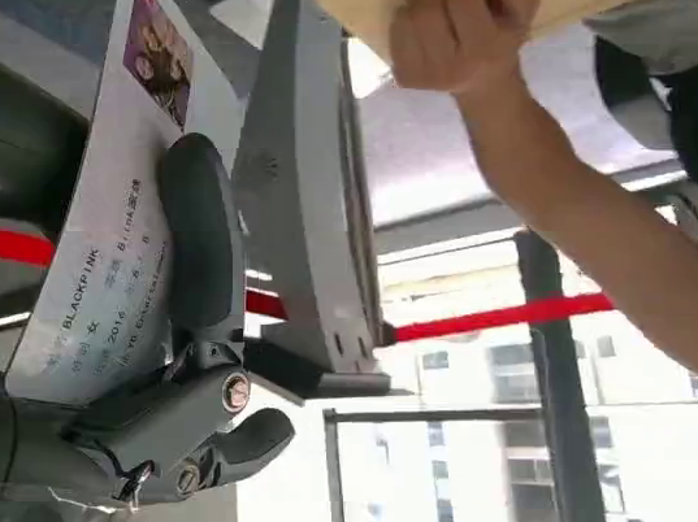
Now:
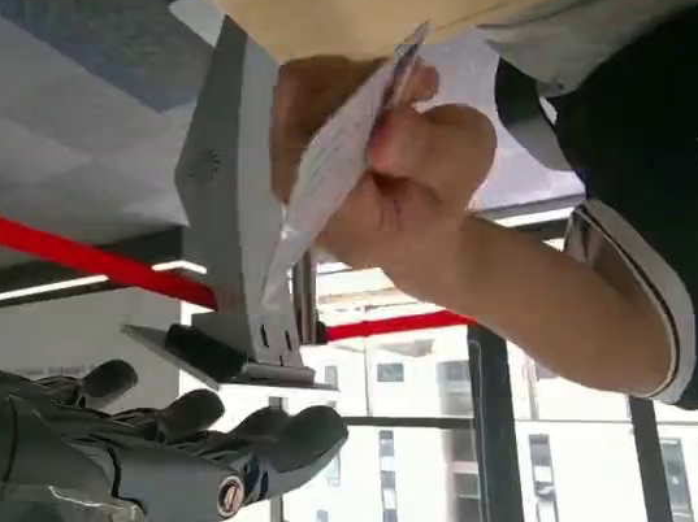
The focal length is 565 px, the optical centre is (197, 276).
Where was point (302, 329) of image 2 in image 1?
[370, 332]
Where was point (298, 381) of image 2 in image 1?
[375, 388]
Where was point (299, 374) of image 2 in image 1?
[376, 381]
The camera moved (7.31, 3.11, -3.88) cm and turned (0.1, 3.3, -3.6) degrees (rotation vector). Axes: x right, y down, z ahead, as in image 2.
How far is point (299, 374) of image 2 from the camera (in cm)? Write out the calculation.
Same point in image 1: (376, 381)
Lens distortion: small
With the camera's turn undone = (376, 381) rotated by (-0.1, -3.3, 3.6) degrees = (334, 390)
Shift in x = 334 − 299 = 35 px
Pixels from centre = 334 − 197 = 137 px
Depth = (focal length × move right − pixels from centre × move ahead) / shift = (565 × 7.31 − 137 × (-3.88)) / 35 = (4130.15 − (-531.56)) / 35 = 4661.71 / 35 = 133.2 cm
